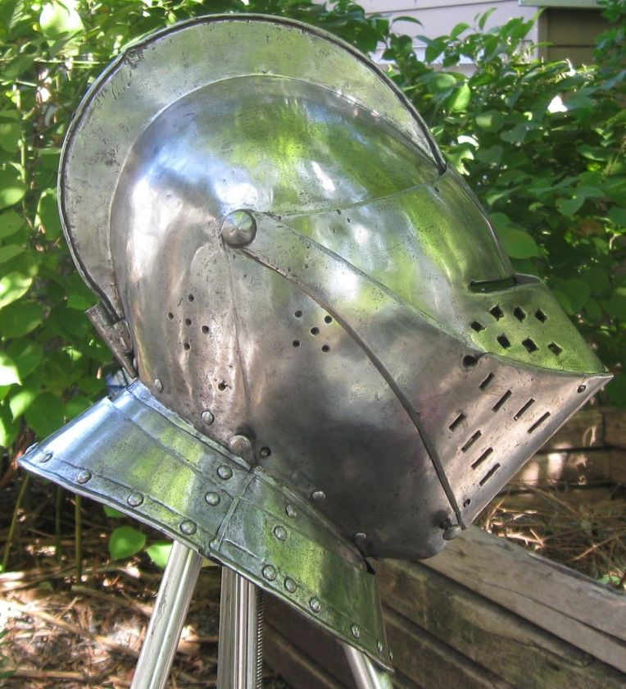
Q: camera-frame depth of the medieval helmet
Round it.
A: 73 centimetres
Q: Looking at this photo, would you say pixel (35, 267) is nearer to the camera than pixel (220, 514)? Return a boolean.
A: False
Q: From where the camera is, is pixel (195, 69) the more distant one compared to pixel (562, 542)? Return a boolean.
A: False
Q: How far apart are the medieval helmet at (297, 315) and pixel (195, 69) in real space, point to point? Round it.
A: 18 centimetres
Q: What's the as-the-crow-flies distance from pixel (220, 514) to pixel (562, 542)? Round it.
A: 46 centimetres
